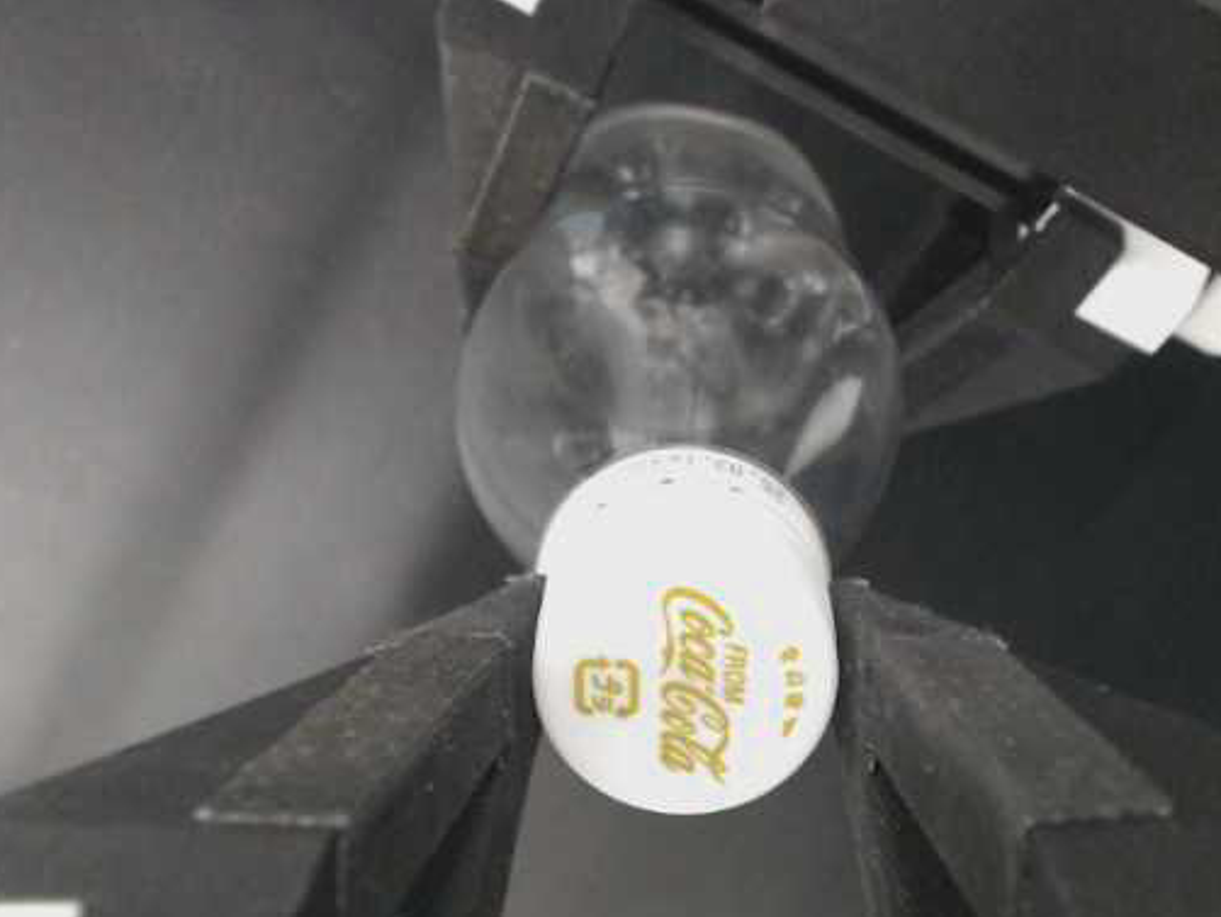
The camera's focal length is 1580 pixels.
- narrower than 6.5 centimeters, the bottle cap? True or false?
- true
